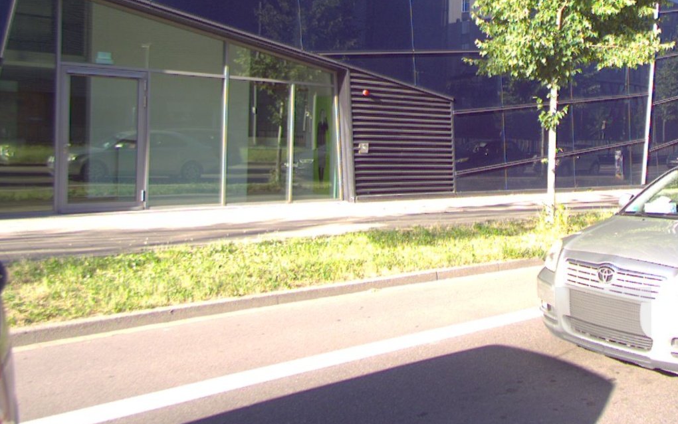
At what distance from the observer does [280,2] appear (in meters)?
12.2

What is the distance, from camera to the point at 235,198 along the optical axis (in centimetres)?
1342

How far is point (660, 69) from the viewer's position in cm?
1900

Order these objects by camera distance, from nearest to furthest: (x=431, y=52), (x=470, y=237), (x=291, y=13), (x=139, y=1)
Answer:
(x=470, y=237) < (x=139, y=1) < (x=291, y=13) < (x=431, y=52)

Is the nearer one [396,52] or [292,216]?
[292,216]

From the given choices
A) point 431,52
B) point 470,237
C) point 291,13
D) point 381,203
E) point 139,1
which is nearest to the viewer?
point 470,237

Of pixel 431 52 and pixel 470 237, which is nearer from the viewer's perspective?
pixel 470 237

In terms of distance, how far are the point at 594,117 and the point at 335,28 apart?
851cm

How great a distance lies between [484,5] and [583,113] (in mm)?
7635

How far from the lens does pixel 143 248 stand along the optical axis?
27.2 feet

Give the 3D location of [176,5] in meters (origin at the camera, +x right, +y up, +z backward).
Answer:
(-2.68, 3.32, -11.25)

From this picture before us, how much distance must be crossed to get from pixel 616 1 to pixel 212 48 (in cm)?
819

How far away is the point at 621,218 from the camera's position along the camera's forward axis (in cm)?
490

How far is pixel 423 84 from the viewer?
46.5 feet

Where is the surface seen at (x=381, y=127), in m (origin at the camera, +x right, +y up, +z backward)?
(0.88, 1.67, -13.59)

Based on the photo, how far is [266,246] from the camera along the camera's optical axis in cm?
858

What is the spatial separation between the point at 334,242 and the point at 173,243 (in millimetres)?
1984

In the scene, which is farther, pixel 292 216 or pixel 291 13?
pixel 291 13

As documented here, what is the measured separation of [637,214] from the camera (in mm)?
4891

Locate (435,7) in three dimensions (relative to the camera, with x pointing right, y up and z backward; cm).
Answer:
(211, 433, -1411)

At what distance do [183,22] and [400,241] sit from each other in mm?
5734

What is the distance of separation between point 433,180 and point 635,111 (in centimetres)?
795

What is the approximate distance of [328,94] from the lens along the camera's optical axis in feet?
45.6
